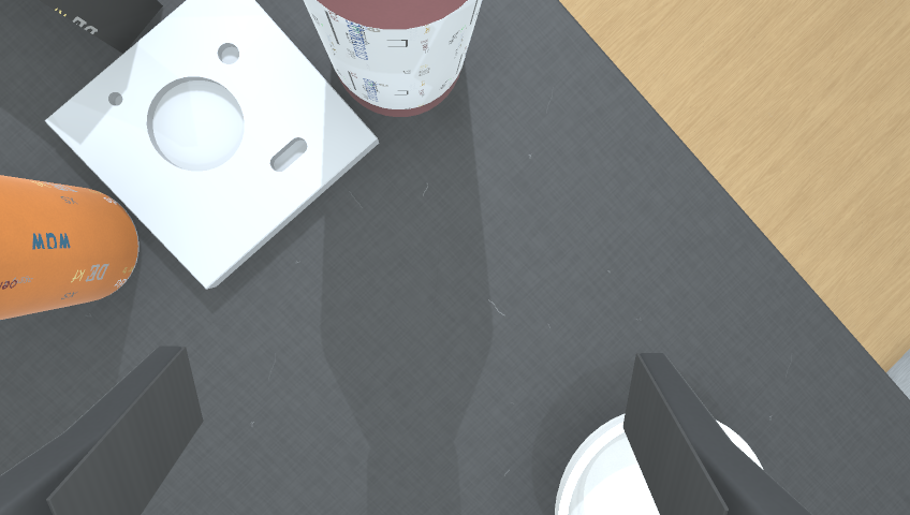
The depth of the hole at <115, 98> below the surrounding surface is 5 millimeters.
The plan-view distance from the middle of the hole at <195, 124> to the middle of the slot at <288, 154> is 43 millimeters.
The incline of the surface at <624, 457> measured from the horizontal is 0°.
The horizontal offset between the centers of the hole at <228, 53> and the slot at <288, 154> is 52 millimeters.
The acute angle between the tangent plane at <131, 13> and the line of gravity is 0°.
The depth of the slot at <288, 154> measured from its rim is 6 millimeters.
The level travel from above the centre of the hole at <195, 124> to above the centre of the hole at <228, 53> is 35 millimeters.
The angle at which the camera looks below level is 84°.
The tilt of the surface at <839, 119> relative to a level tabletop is 0°.
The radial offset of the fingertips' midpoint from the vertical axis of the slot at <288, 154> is 92 millimeters.
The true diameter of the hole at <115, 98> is 6 millimeters.
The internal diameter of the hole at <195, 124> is 42 millimeters.
